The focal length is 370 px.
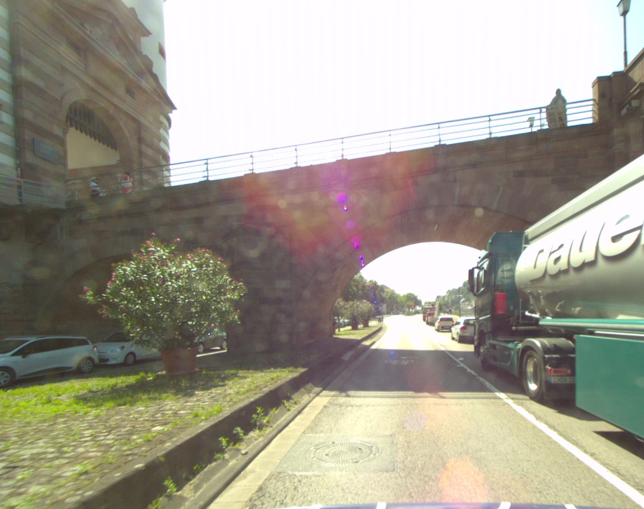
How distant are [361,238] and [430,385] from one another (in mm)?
7488

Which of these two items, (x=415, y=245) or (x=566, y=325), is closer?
(x=566, y=325)

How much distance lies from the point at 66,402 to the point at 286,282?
811 centimetres

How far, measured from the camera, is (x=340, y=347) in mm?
14766

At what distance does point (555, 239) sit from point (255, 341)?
10.1 m

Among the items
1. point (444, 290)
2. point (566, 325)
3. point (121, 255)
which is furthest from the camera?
point (444, 290)

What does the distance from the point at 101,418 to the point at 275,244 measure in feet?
31.1

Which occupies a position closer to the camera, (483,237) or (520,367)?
(520,367)

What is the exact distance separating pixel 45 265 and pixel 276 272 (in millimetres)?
9766

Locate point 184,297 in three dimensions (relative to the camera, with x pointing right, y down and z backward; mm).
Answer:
(-2822, 960, -8293)

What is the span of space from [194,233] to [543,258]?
508 inches

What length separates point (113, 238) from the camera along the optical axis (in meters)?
16.4

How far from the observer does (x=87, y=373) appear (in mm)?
14150

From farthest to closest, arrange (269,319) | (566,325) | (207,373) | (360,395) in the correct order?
(269,319), (207,373), (360,395), (566,325)

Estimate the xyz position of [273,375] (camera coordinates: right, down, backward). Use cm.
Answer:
(-107, 273, -820)

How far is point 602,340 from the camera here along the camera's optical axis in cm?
386

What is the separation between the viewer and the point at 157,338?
7.62 m

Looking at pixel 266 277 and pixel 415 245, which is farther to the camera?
pixel 415 245

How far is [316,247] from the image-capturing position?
14.4 meters

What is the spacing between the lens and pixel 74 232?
1693 cm

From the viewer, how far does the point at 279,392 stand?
630cm

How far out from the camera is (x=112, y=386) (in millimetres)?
8443

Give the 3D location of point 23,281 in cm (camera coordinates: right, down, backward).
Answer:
(-1144, 124, -1657)
